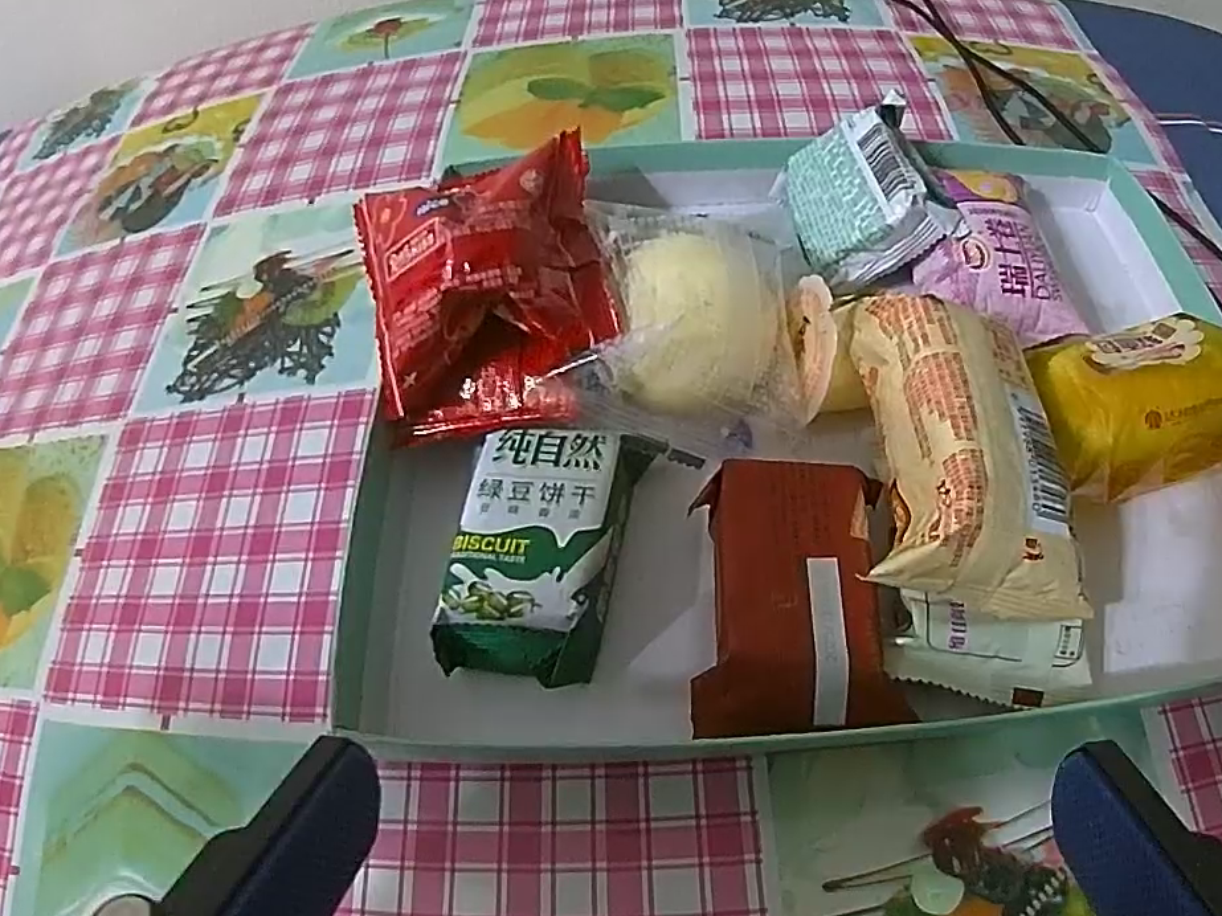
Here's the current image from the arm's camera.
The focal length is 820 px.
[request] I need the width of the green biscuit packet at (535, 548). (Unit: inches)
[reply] 1.7 inches
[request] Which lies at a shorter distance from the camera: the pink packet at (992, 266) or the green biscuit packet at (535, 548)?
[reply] the green biscuit packet
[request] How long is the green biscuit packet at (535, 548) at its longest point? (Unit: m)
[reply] 0.071 meters
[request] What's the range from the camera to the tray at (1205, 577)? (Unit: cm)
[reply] 22.8 centimeters
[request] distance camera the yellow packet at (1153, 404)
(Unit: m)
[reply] 0.211 meters
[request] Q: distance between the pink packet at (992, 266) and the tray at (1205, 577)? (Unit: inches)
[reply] 4.9 inches
